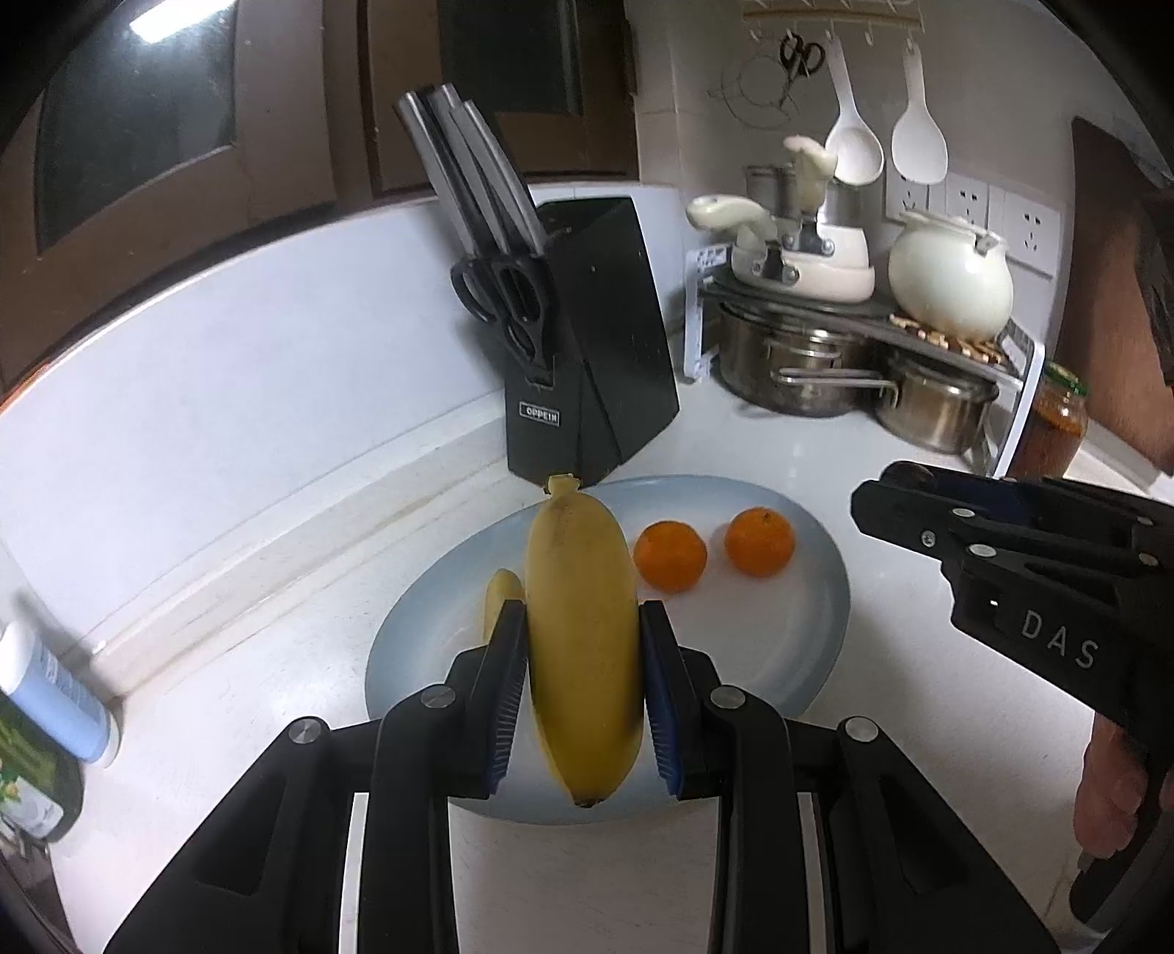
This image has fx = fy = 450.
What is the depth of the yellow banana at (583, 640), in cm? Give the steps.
Physical size ~ 2.6 cm
Edges: (530, 643), (638, 637)
Size in pixels = sqrt((638 - 530)**2 + (643 - 637)**2) = 108 px
Depth = focal length * physical size / size in pixels = 450 * 2.6 / 108 = 10.8 cm
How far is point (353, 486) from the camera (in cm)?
33.5
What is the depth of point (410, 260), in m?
0.295
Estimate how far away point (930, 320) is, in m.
0.342
